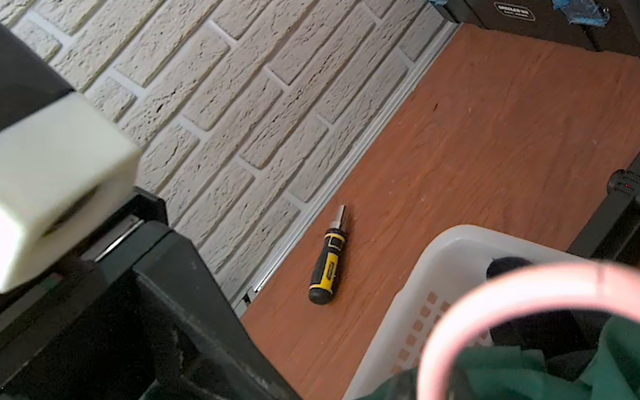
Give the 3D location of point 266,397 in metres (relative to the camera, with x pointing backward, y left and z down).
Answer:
(-0.175, 0.014, 0.055)

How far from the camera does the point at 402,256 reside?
56.9 cm

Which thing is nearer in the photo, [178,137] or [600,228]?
[600,228]

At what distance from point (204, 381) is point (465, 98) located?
0.506m

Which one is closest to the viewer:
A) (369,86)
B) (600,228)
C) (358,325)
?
(600,228)

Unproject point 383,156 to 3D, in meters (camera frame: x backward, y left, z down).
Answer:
(-0.679, -0.086, -0.055)

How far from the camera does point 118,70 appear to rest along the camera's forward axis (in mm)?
660

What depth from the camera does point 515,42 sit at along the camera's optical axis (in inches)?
23.36

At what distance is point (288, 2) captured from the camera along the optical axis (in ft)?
2.289

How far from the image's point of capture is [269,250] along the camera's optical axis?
2.704 ft

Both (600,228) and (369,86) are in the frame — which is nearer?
(600,228)

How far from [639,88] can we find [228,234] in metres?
0.575

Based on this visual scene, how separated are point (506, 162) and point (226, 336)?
1.343ft

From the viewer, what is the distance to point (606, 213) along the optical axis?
362mm

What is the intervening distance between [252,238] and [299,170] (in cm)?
11.3

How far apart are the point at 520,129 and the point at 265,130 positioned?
370mm

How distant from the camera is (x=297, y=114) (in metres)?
0.761

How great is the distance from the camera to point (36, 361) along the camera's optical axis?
0.182 meters

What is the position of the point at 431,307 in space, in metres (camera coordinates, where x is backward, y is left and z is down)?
(-0.393, -0.086, 0.074)

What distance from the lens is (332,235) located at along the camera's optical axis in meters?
0.646

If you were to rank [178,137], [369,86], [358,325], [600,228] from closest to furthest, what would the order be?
1. [600,228]
2. [358,325]
3. [178,137]
4. [369,86]

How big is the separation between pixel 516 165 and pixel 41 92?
45.2 cm
